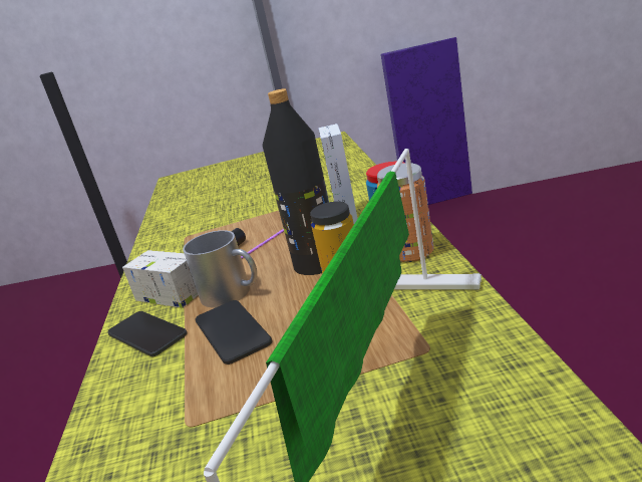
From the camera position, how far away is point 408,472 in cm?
56.1

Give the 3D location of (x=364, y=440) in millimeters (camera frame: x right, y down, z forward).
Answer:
(47, 216, 611)

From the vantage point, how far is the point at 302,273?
98.5 cm

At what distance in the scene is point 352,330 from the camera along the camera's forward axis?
0.527m

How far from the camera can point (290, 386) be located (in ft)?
1.330

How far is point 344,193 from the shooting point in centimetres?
109.1

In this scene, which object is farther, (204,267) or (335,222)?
(204,267)

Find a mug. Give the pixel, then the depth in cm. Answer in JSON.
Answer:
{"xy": [219, 268], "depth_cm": 91.5}

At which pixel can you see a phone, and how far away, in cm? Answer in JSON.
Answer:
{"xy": [147, 333], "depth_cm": 89.4}

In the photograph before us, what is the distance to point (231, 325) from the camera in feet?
2.835

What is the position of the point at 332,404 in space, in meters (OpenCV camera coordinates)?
(0.010, 0.136, 0.468)

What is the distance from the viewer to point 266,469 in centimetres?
60.1

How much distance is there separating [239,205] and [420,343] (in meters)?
0.766

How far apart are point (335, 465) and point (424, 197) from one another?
473 millimetres

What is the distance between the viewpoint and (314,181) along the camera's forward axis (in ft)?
3.009

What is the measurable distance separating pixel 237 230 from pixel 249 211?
0.630 ft

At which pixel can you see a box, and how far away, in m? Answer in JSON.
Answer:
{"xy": [161, 278], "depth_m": 0.956}

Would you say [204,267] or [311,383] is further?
[204,267]

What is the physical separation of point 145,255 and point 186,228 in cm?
30.5

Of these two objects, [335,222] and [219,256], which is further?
[219,256]
